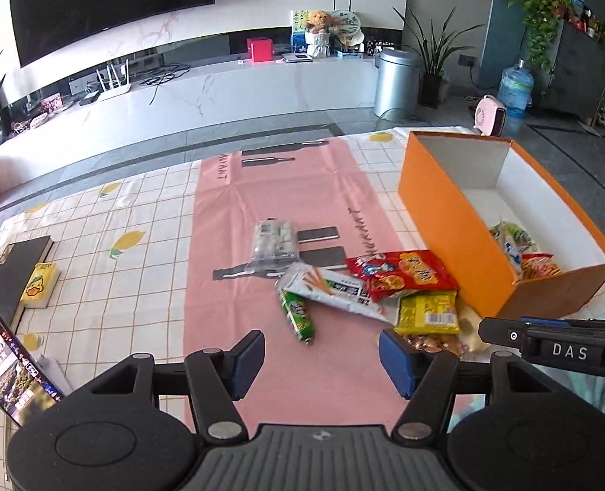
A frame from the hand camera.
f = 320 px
Find the distance between the green tube at (298, 314) and the camera. Measure in centimetres. Roughly is fine.
About 34cm from the camera.
Is the yellow pack at (428, 314) more distant from the camera than 20cm?
yes
Which is closer: the orange box at (445, 212), pixel (369, 55)?
The orange box at (445, 212) is the nearer one.
Give the depth of the red bag at (400, 273) relative to the camera. Measure in centimetres. Roughly is fine.
Depth: 36cm.
Ranking pixel (512, 115) and the checked cloth at (125, 212) by distance from the camera, which comes out farther?
Pixel (512, 115) lies farther out.
Give me the depth of the white stick-biscuit pack at (332, 291). Measure in centimetres. Roughly is fine.
About 35cm.
